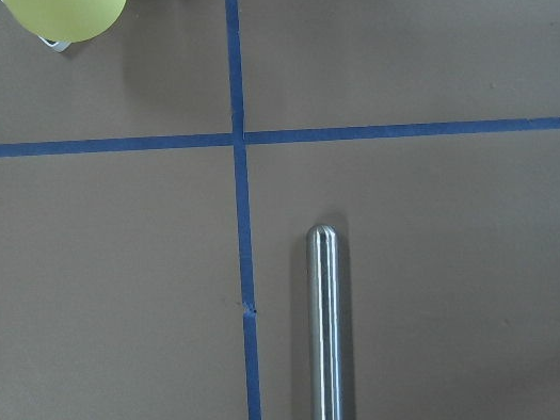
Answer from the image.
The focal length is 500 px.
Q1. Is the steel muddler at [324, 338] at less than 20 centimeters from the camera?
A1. no

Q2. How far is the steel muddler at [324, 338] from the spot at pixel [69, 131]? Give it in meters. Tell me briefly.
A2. From the steel muddler at [324, 338] to the spot at pixel [69, 131] it is 0.254 meters.

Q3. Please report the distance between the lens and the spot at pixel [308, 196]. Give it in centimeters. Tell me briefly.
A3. The range from the camera to the spot at pixel [308, 196] is 39.4 centimeters.

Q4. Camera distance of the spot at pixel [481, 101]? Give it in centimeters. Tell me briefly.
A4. Measured from the camera, the spot at pixel [481, 101] is 39.9 centimeters away.

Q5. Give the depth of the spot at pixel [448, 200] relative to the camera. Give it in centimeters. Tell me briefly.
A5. The spot at pixel [448, 200] appears at a camera distance of 39.9 centimeters.

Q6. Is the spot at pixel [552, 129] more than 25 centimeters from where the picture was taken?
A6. yes

